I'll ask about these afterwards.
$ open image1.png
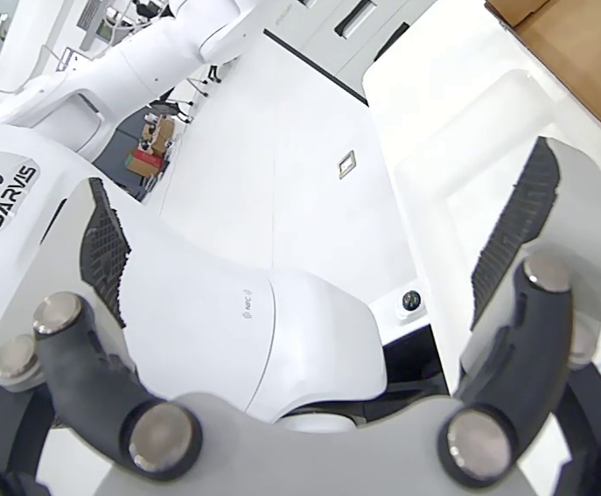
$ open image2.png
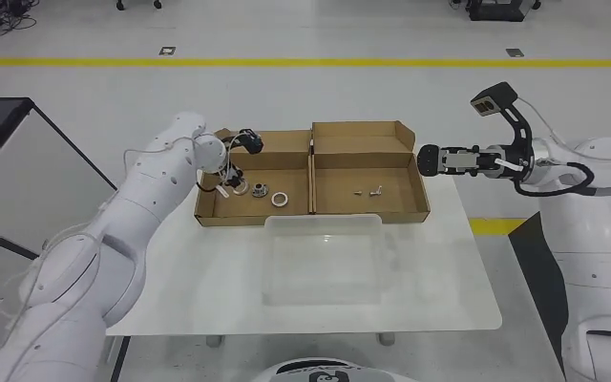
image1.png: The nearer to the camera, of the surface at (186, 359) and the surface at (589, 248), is the surface at (589, 248).
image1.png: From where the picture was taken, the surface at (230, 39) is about 49.2 cm away.
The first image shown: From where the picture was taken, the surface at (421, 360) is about 96.9 cm away.
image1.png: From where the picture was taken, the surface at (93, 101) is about 50.8 cm away.
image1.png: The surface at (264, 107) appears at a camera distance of 379.9 cm.
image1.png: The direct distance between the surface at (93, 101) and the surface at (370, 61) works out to 73.9 cm.
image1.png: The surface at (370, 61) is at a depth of 102.7 cm.
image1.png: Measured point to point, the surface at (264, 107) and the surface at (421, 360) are 329.0 cm apart.
